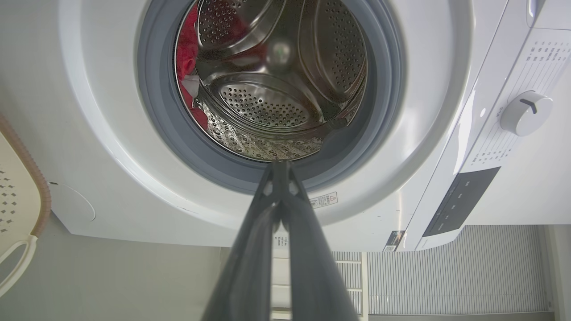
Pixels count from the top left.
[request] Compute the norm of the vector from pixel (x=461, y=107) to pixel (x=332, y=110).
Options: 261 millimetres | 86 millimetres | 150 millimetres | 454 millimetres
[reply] 454 millimetres
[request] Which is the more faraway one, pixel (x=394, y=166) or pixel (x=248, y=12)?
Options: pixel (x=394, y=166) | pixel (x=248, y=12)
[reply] pixel (x=248, y=12)
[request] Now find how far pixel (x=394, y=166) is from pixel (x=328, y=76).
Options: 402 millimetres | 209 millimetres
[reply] 402 millimetres
